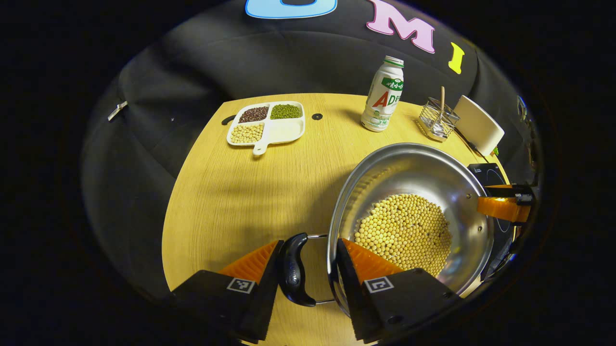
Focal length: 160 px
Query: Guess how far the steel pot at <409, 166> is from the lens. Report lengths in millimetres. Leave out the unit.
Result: 192
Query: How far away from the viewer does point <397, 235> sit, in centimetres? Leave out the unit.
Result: 17.4
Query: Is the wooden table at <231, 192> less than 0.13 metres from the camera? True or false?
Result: False
